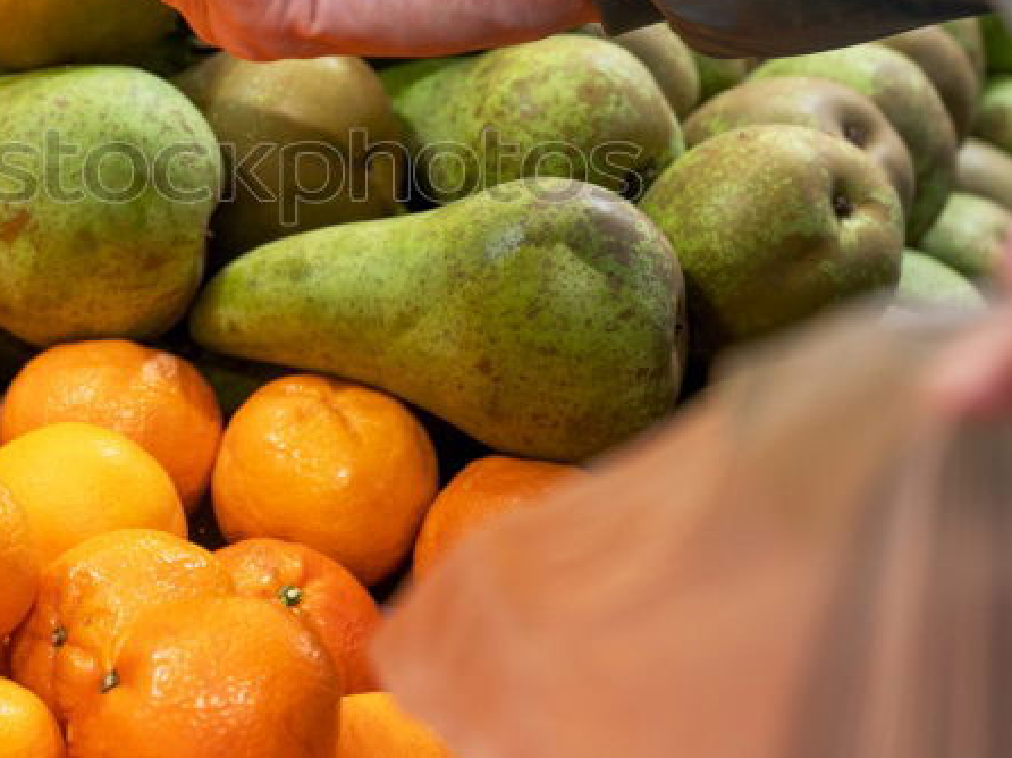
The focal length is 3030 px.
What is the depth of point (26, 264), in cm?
87.4
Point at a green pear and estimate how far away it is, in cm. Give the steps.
Location: (477, 314)
Edge pixels: (205, 296), (681, 332)
Span in the image = √((681 − 205)² + (332 − 296)²) = 477 px
Actual span ≈ 13.4 cm
Distance from the camera = focal length × actual span / span in the image = 3030 × 13.4 / 477 = 85.1 cm
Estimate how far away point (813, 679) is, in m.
0.556
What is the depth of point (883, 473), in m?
0.548
